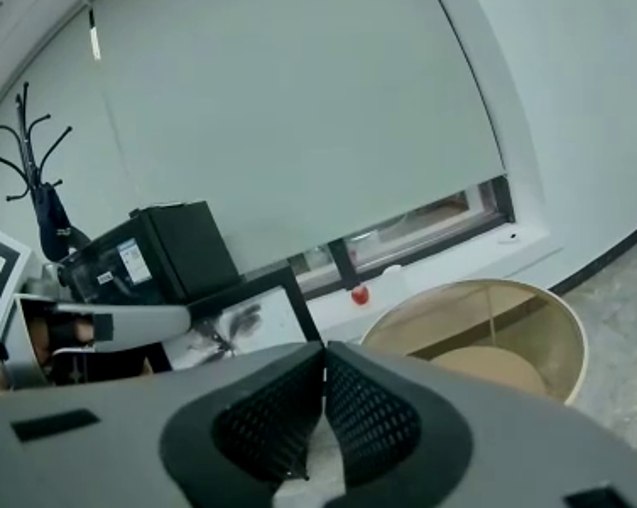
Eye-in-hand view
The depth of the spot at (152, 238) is 57 centimeters.
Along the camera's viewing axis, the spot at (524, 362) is 67 centimeters out.
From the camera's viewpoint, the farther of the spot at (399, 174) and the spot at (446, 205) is the spot at (446, 205).
